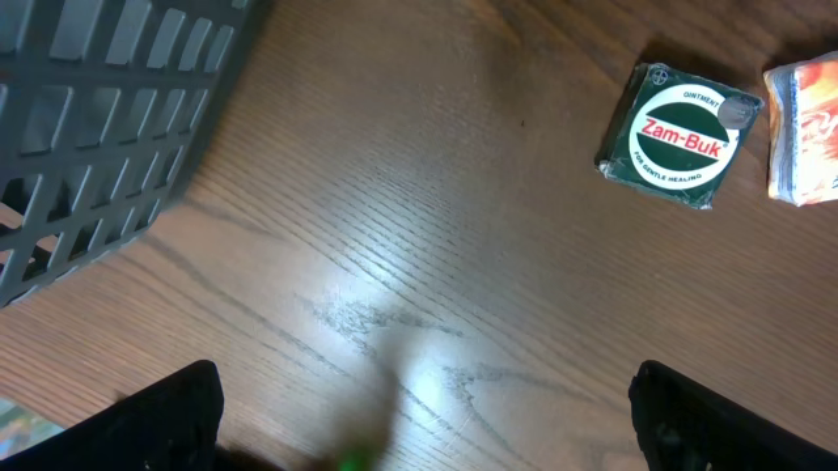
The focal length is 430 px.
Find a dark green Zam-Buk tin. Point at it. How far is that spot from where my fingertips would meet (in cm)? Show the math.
Where the fingertips would meet: at (418, 386), depth ≈ 9.5 cm
Dark green Zam-Buk tin: at (678, 130), depth ≈ 22.8 cm
Forward = object depth - fingertip depth = 22.8 - 9.5 = 13.3 cm
Right of the fingertips ≈ 13.9 cm
Down from the fingertips ≈ -9.1 cm
Total distance = √(forward² + right² + down²) = √(13.3² + 13.9² + (-9.1)²) = 21.3 cm
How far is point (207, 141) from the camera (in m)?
0.292
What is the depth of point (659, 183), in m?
0.236
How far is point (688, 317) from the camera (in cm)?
27.8
